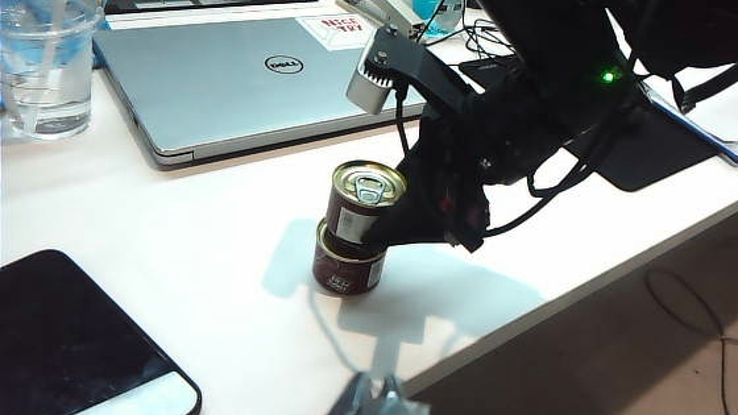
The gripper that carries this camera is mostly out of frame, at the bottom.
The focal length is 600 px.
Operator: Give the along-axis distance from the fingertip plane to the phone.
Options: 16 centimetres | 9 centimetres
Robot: 16 centimetres
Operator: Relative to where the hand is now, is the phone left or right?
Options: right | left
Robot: left
